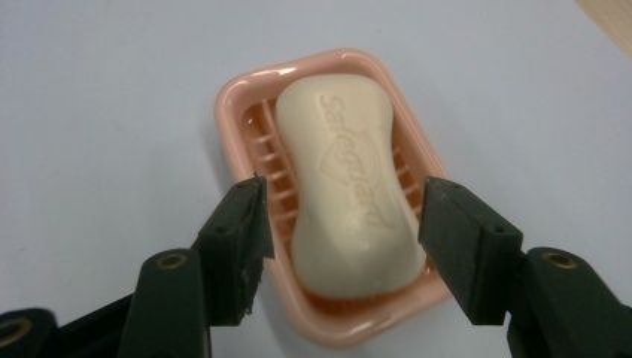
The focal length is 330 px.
If I'm looking through this camera, how far away is the spot at pixel (540, 239), in cm? Roughly is fine. Tell me briefly.
Approximately 18 centimeters.

If I'm looking through this camera, how far away is the pink soap dish @ (240, 97), in cm? Roughly is fine. Tell me briefly.
Approximately 15 centimeters.

If I'm looking through this camera, how far away is the spot at pixel (446, 303), in cm? Roughly is fine. Tell me briefly.
Approximately 16 centimeters.

If I'm looking through this camera, how far away is the spot at pixel (461, 288), in cm? Roughly is fine. Tell me briefly.
Approximately 8 centimeters.

If I'm looking through this camera, how far away is the spot at pixel (87, 263), in cm? Roughly is fine. Tell me briefly.
Approximately 14 centimeters.

If I'm looking through this camera, how far away is the spot at pixel (55, 173), in cm? Roughly is fine. Tell me briefly.
Approximately 16 centimeters.

Give the depth of the spot at pixel (435, 15) relative to the camera. (in cm) Roughly is fine. Tell me briefly.
22 centimeters or so.

How far is the pink soap dish @ (240, 97) located from the spot at pixel (435, 15), in cm? Roughly is fine. Tell me briefly.
Estimated: 16 centimeters.

